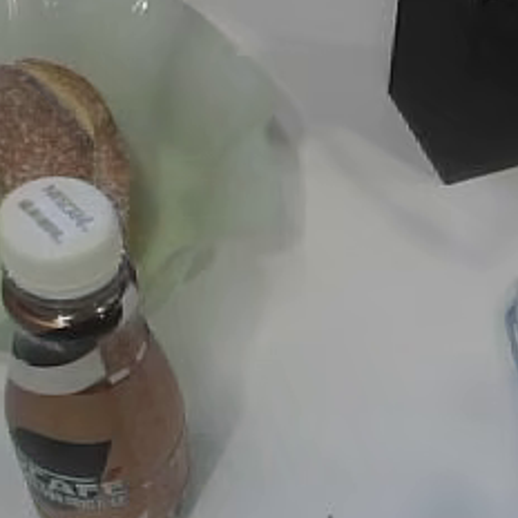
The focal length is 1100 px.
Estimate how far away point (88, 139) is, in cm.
45.8
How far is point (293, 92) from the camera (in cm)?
57.1
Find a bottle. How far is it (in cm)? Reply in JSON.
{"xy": [94, 398], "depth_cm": 33.7}
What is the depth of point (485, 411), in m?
0.479
